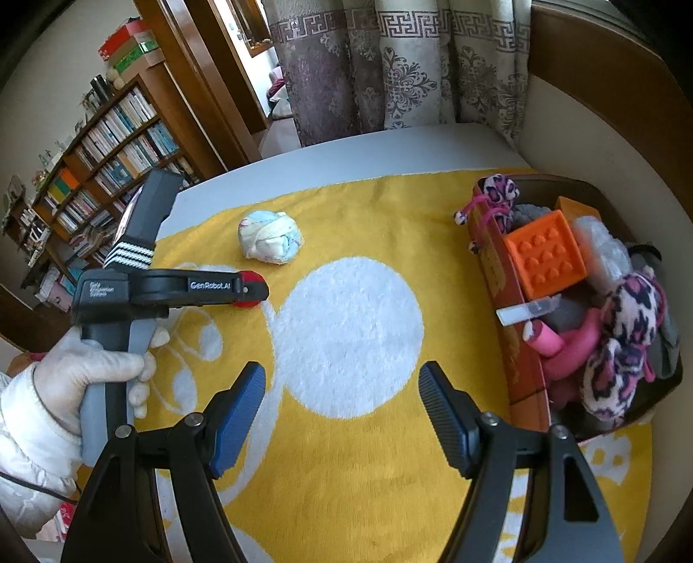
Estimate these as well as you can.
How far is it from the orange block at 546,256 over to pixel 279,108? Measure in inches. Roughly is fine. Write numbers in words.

One hundred sixteen inches.

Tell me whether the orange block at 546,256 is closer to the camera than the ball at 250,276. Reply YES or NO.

YES.

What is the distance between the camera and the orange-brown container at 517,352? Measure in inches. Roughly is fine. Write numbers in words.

Six inches.

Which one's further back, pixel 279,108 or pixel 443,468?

Pixel 279,108.

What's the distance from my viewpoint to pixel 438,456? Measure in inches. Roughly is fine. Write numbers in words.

Six inches.

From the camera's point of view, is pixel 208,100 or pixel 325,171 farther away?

Pixel 208,100.

